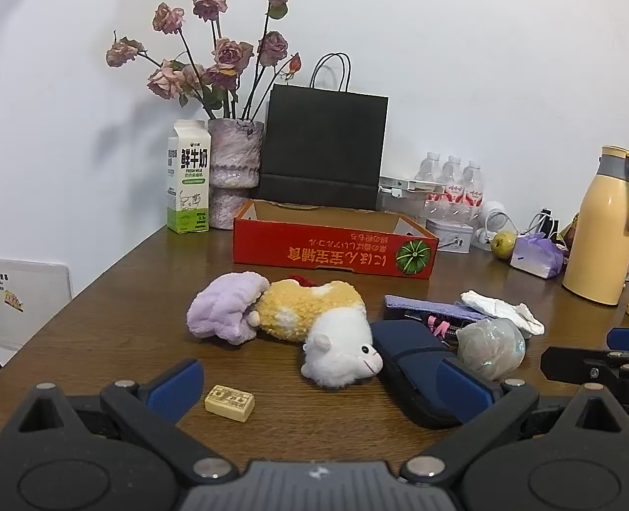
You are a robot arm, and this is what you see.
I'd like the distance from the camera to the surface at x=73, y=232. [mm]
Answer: 853 mm
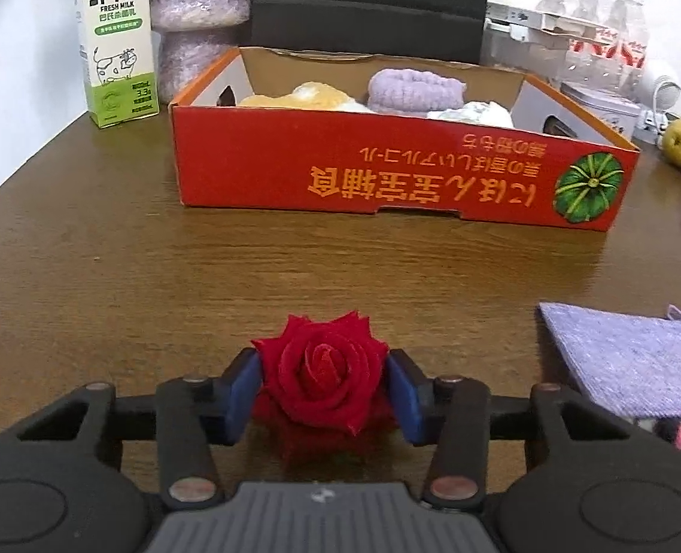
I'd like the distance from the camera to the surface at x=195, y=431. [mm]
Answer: 80 mm
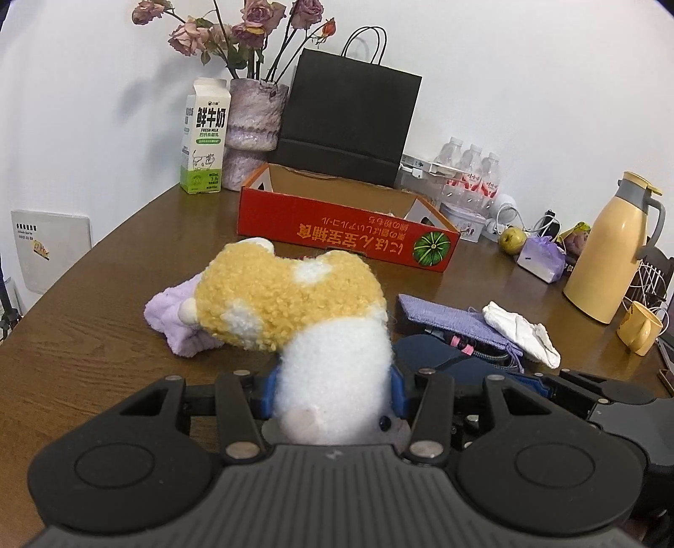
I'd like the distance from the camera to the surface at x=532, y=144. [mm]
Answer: 714 mm
